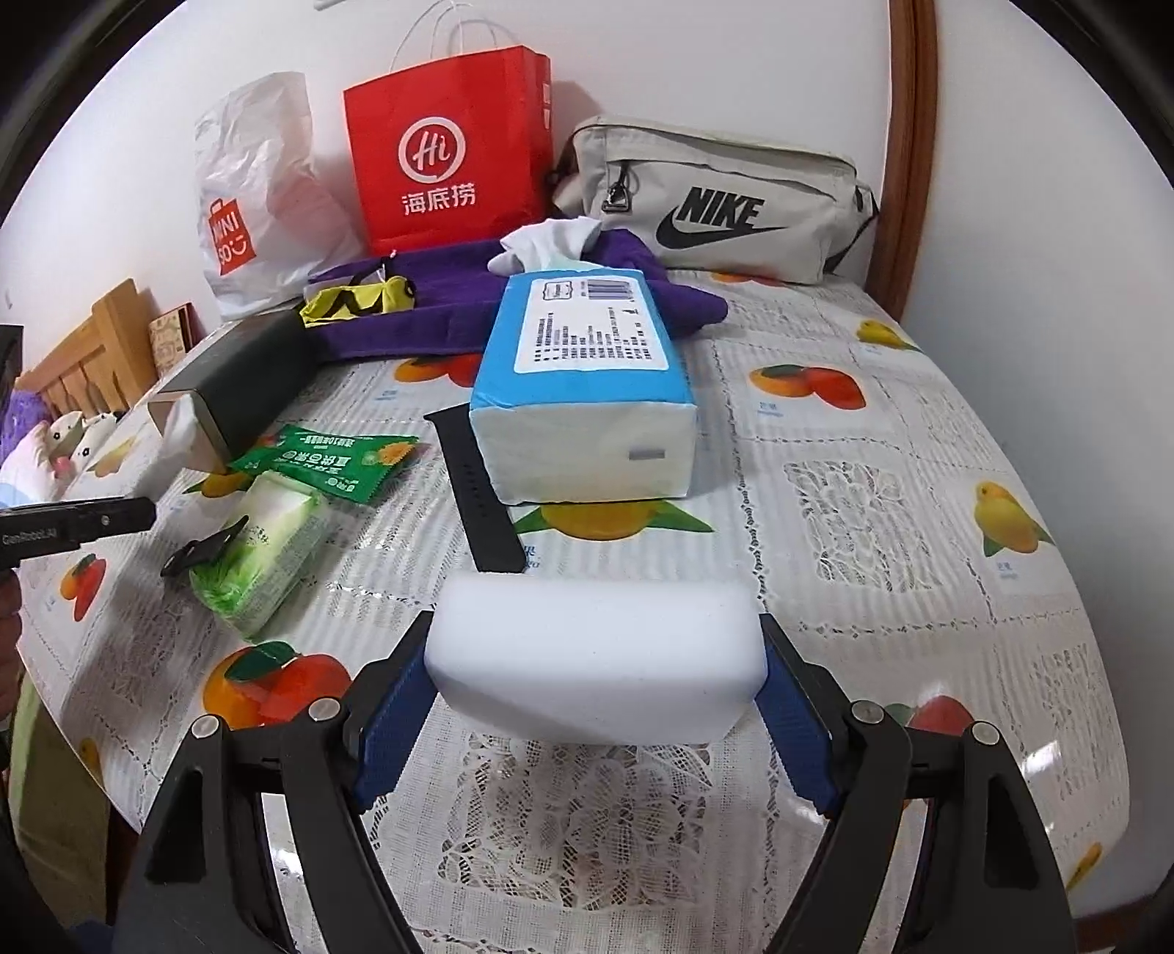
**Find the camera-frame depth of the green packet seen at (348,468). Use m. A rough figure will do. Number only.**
0.21

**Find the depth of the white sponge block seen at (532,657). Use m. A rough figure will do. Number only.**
0.10

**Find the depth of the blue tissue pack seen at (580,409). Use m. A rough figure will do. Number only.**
0.17

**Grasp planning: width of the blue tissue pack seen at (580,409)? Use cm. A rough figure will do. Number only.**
9

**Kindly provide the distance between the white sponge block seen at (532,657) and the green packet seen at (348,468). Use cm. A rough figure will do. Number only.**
18

